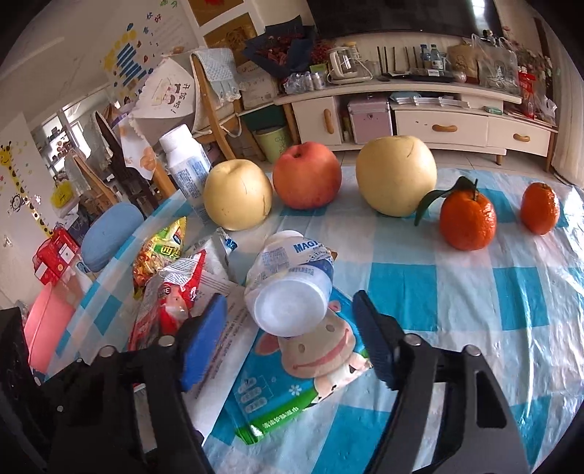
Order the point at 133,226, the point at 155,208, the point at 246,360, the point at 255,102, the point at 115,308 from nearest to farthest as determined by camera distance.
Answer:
the point at 246,360 → the point at 115,308 → the point at 133,226 → the point at 255,102 → the point at 155,208

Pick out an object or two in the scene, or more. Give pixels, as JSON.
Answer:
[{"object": "counter", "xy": [493, 292]}]

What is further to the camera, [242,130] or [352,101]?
[242,130]

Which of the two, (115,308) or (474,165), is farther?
(474,165)

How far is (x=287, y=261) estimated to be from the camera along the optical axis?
150 millimetres

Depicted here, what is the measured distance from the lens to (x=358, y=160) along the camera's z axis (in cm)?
20.0

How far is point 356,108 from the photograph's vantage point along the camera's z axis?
97.5 centimetres

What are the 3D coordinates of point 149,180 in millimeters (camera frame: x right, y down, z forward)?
(-949, -393, 1276)

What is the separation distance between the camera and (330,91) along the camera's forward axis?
0.97 m

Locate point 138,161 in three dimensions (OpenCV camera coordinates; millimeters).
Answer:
(-898, -458, 1060)

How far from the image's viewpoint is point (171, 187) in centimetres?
130.3

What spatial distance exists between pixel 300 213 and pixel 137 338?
8.12 inches

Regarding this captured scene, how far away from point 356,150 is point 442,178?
109.9 cm

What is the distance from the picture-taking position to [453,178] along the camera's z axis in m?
0.21

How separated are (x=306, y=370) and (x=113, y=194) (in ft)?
6.42

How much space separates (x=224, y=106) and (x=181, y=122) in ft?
0.93

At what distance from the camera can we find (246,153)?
1636 millimetres

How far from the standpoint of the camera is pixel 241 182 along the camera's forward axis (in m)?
0.22
